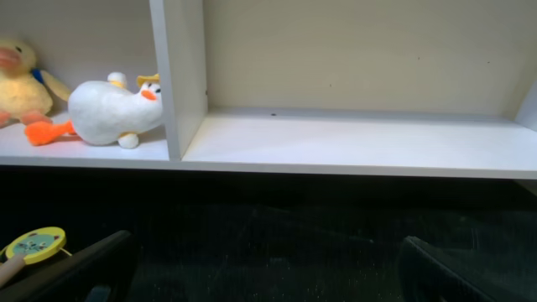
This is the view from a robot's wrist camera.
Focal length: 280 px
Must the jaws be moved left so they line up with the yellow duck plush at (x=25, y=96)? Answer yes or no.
Yes.
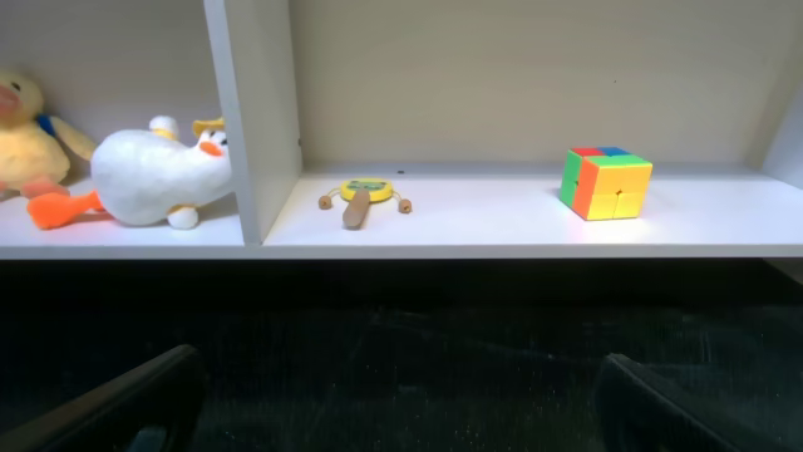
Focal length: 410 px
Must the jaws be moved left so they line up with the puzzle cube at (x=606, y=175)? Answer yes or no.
No.
